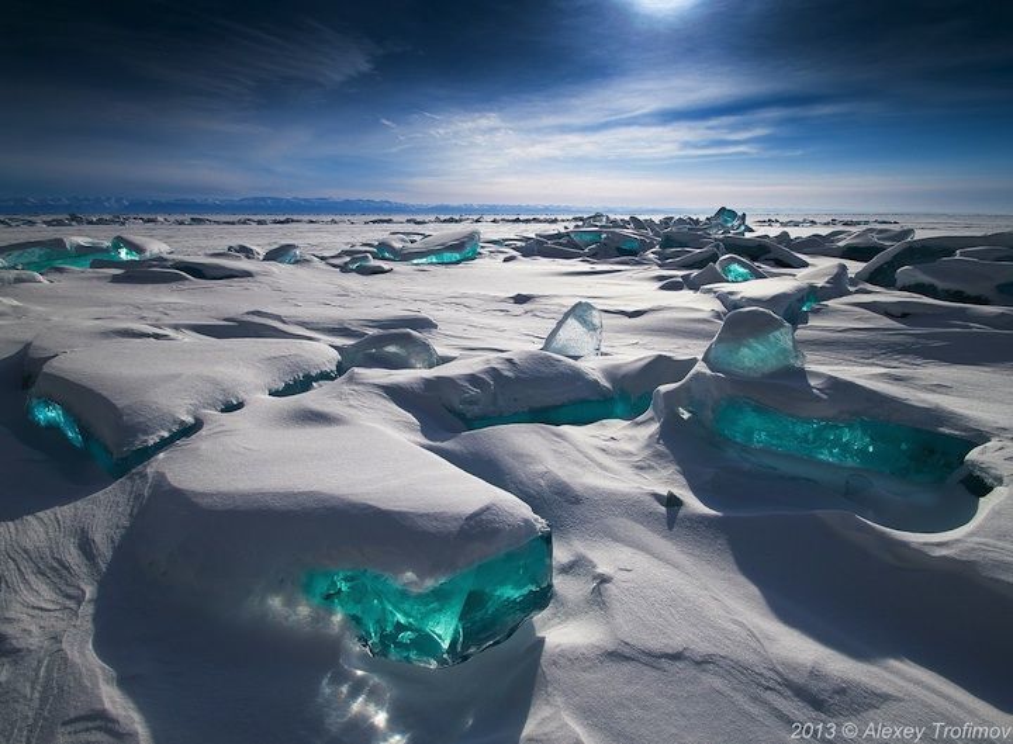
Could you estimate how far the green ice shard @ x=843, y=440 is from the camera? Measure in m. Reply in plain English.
The range from the camera to the green ice shard @ x=843, y=440 is 2.21 meters.

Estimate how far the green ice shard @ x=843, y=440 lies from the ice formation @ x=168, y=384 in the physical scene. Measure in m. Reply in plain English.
distance from the ice formation @ x=168, y=384 to the green ice shard @ x=843, y=440 is roughly 2.35 meters

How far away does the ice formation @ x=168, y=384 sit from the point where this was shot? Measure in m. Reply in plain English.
The camera depth at the ice formation @ x=168, y=384 is 2.13 meters.

